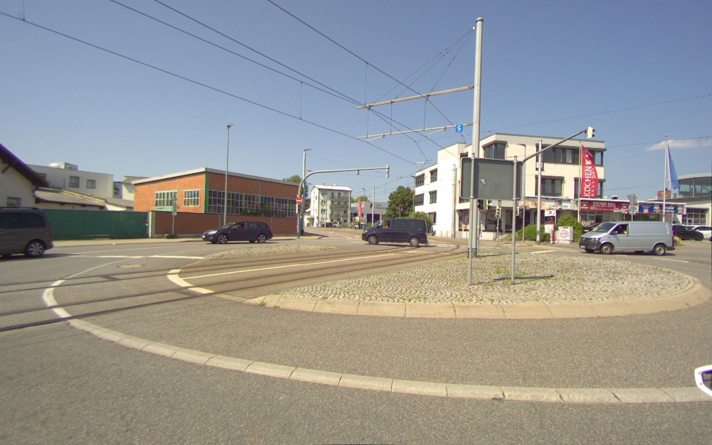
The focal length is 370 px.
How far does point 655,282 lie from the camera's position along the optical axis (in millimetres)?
7974

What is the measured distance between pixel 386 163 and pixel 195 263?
24523 millimetres

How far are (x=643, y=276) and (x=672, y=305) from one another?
244 centimetres

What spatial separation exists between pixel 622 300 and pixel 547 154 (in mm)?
45395

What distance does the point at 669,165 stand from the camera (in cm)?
2772

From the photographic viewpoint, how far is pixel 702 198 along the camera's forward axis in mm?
45692

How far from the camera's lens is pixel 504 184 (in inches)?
317

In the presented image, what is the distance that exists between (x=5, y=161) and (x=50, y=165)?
4917 cm

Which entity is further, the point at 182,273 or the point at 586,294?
the point at 182,273

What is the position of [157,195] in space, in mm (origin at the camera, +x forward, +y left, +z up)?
(36193, 19972, 2860)

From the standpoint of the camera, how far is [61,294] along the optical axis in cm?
693

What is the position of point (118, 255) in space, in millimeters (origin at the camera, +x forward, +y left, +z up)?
(13791, 9071, -1104)

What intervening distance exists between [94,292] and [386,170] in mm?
28846

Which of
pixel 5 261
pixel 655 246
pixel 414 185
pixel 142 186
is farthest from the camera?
pixel 414 185

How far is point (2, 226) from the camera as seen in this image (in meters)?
12.7

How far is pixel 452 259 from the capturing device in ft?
43.7

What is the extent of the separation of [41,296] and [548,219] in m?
35.7

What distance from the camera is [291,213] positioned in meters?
41.1

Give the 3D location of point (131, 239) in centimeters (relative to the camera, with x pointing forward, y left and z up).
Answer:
(2413, 1499, -88)

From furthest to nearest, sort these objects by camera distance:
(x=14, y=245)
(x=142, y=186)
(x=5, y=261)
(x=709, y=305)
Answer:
(x=142, y=186), (x=14, y=245), (x=5, y=261), (x=709, y=305)

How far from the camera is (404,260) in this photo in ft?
48.6

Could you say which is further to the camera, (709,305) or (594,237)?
(594,237)

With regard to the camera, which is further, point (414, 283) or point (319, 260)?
point (319, 260)
